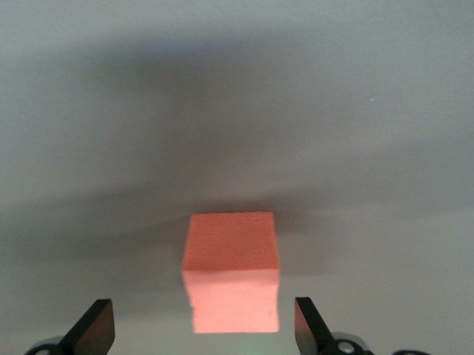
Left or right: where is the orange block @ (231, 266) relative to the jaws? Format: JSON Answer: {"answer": "right"}
